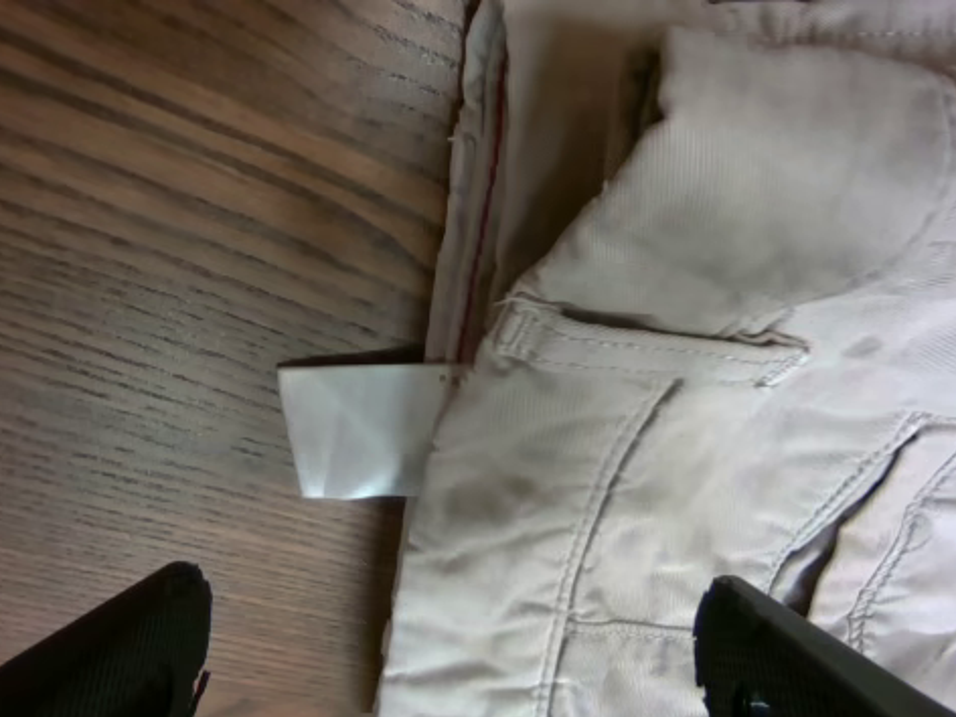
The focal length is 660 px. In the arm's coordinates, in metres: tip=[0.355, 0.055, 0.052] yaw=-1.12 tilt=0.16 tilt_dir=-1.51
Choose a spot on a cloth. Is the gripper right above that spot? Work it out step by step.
Cloth: pixel (776, 402)
Going straight down, the gripper lands at: (415, 385)
Offset right in the picture ≈ 0.088 m
Offset up in the picture ≈ -0.009 m
Picture right, in the arm's axes = (cos(yaw), sin(yaw)) = (cos(-1.12), sin(-1.12)) = (0.436, -0.900)
Picture up, in the arm's axes = (-sin(yaw), cos(yaw)) = (0.900, 0.436)
Move = offset right * picture right + offset up * picture up = 0.088 * (0.436, -0.900) + (-0.009) * (0.900, 0.436) = (0.030, -0.083) m
Goal = tip + move = (0.355, 0.055) + (0.030, -0.083) = (0.385, -0.028) m
Distance to move = sqrt(0.030^2 + (-0.083)^2) = 0.088 m
Lined up (within 0.02 m)? 0.088 >= 0.02, so no
